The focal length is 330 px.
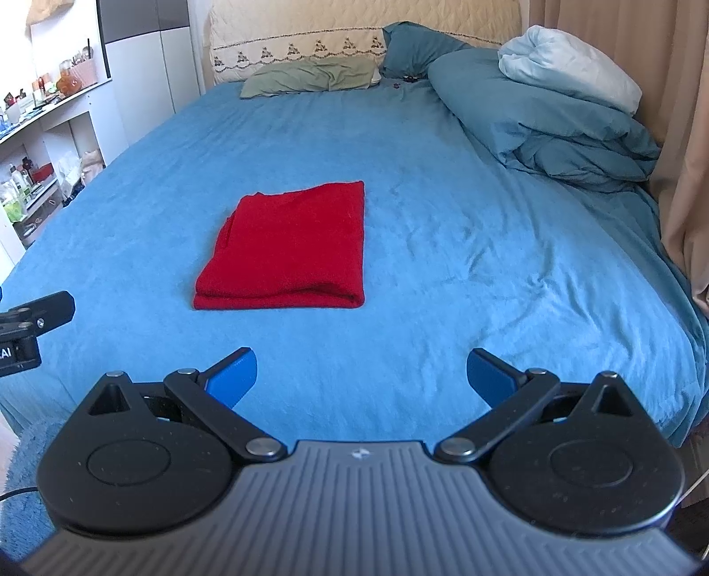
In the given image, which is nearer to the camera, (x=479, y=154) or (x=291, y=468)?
(x=291, y=468)

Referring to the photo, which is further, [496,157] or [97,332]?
[496,157]

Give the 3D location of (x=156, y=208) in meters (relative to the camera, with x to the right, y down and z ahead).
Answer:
(-0.469, -0.174, 0.634)

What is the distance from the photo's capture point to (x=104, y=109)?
0.885 meters

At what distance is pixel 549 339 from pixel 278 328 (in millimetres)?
341

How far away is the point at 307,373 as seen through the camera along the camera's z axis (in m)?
0.338

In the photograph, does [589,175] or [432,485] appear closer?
[432,485]

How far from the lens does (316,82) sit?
1.307 m

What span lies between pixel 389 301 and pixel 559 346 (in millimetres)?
233

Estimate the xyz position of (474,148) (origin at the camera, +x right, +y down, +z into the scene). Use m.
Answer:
(0.307, -0.367, 0.804)

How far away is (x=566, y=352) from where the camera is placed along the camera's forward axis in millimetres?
354

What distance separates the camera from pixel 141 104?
3.712ft

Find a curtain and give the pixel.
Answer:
(682,133)

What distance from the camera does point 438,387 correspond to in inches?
12.78

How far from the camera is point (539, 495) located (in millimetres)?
42

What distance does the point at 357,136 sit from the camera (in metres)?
0.908

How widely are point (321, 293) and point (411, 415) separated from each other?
0.193 meters

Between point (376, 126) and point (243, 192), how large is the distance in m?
0.538
